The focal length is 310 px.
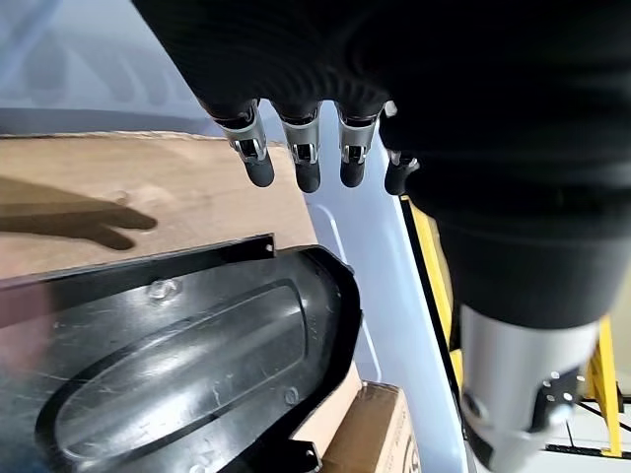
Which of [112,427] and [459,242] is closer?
[459,242]

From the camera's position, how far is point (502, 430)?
7.2cm

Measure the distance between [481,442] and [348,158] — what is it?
0.133 meters

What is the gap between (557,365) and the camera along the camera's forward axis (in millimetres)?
62

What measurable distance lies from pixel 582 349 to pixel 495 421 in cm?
2.6

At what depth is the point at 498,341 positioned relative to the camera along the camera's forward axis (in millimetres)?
65

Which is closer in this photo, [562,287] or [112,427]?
[562,287]

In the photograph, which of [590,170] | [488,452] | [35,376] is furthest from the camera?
[35,376]

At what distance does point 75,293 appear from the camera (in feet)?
0.459

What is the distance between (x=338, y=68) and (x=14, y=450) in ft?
0.579

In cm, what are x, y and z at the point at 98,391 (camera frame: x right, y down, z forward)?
(-10.2, 6.3, 14.1)

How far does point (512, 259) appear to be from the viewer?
0.057 meters

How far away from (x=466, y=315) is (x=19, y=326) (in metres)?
0.167

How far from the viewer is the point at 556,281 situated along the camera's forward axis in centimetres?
5.5

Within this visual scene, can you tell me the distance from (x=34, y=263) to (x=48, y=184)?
0.036 metres

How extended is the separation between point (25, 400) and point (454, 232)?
0.170 meters

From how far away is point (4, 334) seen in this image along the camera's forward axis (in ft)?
0.400

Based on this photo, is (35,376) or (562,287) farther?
(35,376)

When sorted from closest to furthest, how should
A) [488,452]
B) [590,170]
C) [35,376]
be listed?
1. [590,170]
2. [488,452]
3. [35,376]

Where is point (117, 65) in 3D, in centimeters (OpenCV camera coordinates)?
(-13.2, -12.2, 19.9)

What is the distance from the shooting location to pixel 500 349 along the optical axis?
65mm

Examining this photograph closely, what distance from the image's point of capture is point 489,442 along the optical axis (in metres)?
0.076

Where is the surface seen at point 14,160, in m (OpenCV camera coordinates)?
(-0.131, -0.040, 0.130)
